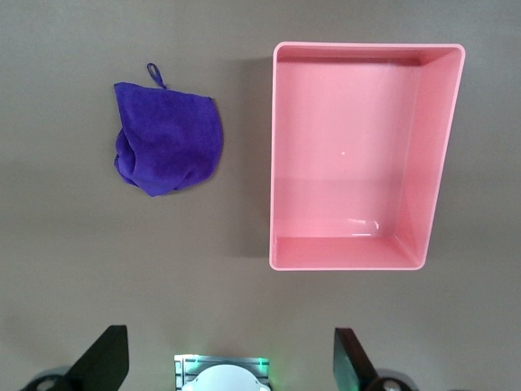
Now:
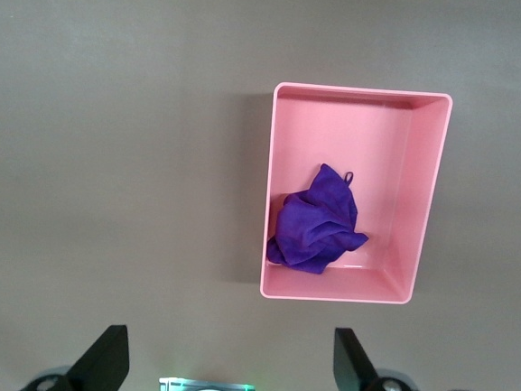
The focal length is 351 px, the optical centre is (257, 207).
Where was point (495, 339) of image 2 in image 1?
[510, 301]
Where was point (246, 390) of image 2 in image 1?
[260, 363]
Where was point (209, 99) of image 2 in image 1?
[206, 68]
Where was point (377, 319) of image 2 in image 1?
[390, 287]
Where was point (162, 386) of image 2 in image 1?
[177, 363]
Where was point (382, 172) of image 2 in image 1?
[390, 135]
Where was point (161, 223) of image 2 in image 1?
[164, 201]
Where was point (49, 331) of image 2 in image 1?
[61, 315]
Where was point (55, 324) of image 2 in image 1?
[67, 308]
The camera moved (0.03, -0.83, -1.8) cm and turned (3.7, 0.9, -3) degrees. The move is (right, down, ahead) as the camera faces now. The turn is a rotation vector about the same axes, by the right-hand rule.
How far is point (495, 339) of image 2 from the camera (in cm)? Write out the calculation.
In image 1: (510, 301)
Lens distortion: small
Without the rotation = (510, 301) rotated by (-3.7, -0.9, 3) degrees = (501, 338)
Shift in x = 501 - 495 = 6 px, too small to triangulate
Depth by eye ≈ 68.8 cm
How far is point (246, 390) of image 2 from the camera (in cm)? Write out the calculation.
In image 1: (260, 363)
Lens distortion: small
Without the rotation = (260, 363) rotated by (-3.7, -0.9, 3) degrees = (245, 391)
Shift in x = 245 - 246 = -1 px, too small to triangulate
Depth by eye ≈ 72.4 cm
